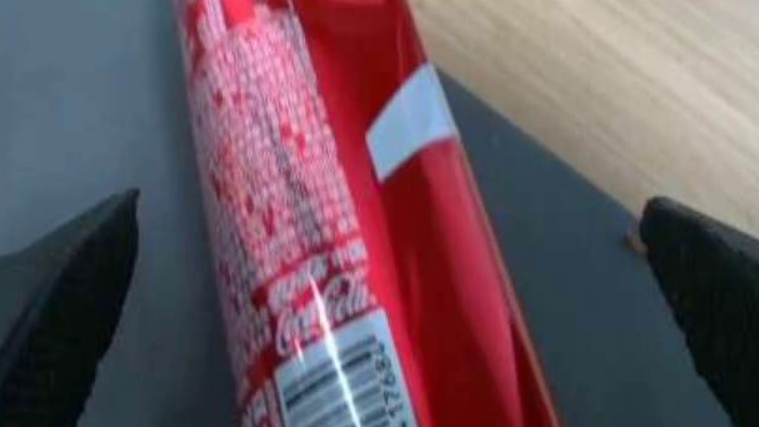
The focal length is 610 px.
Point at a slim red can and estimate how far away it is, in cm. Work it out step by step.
Pixel: (336, 234)
Edge pixels: (218, 287), (479, 193)
Size in the image = √((479 - 218)² + (287 - 193)²) = 277 px
True size ≈ 5.2 cm
Distance = focal length · true size / size in the image = 610 · 5.2 / 277 = 11.5 cm
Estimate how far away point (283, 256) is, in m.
0.106
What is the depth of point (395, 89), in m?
0.121
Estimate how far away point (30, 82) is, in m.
0.162
